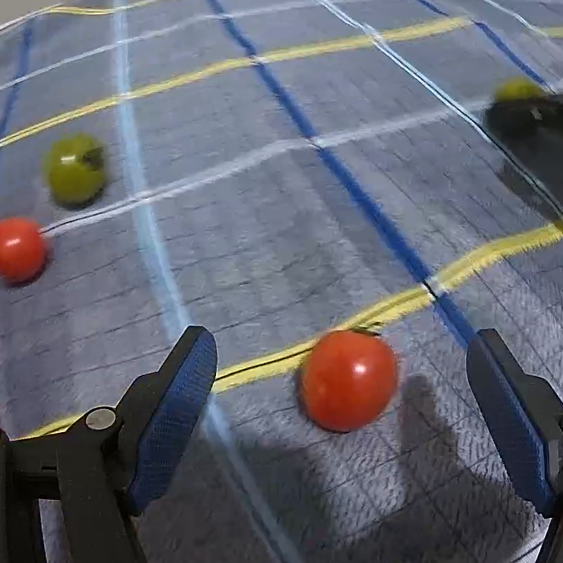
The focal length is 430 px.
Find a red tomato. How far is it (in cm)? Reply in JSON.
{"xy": [351, 374], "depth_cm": 12.7}
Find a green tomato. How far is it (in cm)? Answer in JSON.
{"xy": [78, 159], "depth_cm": 18.4}
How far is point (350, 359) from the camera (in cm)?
13.0
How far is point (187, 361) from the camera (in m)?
0.094
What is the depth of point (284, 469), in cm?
12.7
